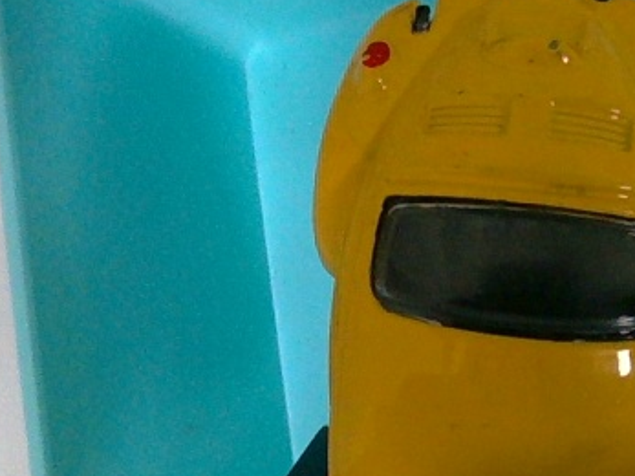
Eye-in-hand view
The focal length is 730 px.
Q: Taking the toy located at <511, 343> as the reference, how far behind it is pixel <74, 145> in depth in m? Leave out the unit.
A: 0.119
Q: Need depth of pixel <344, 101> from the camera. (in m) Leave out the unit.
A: 0.081
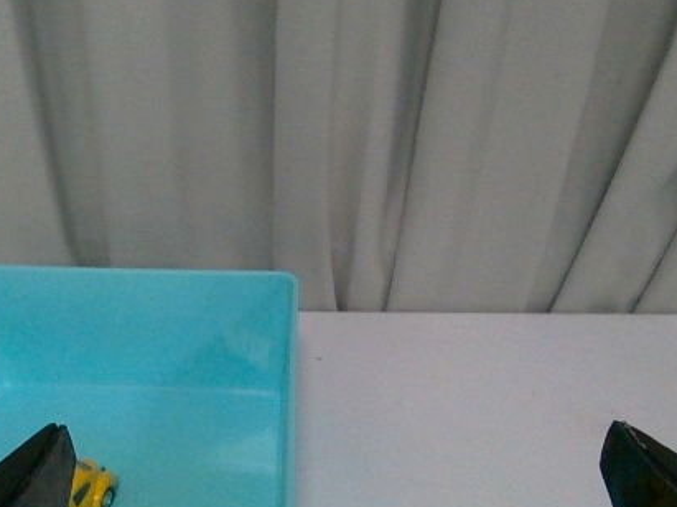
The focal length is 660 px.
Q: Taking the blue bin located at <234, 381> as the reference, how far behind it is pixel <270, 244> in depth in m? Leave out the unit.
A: 0.076
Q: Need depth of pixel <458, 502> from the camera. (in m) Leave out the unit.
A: 0.412
